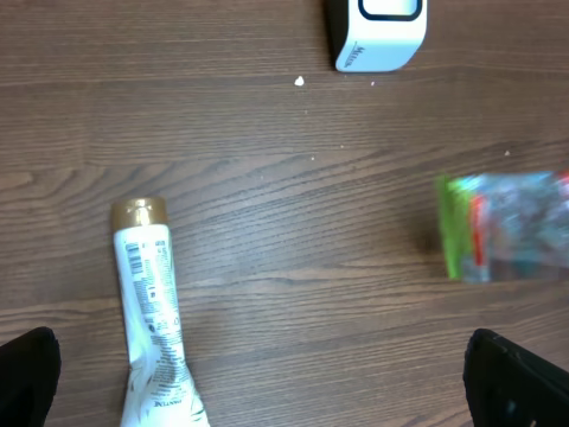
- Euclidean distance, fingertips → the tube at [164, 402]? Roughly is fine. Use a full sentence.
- The separation between the fingertips and the tube at [164, 402] measures 25cm.
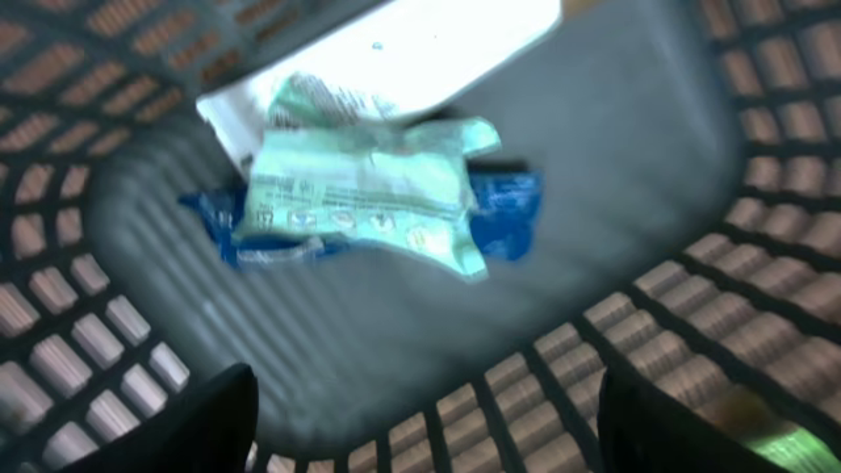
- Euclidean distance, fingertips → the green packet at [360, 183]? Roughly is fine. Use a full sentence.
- The separation between the fingertips and the green packet at [360, 183] measures 11cm.
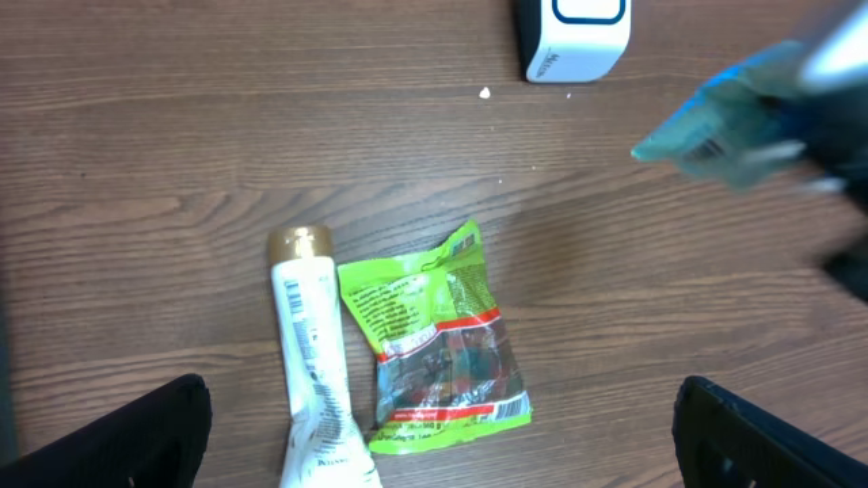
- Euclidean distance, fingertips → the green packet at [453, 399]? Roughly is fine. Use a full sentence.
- The separation between the fingertips and the green packet measures 26cm.
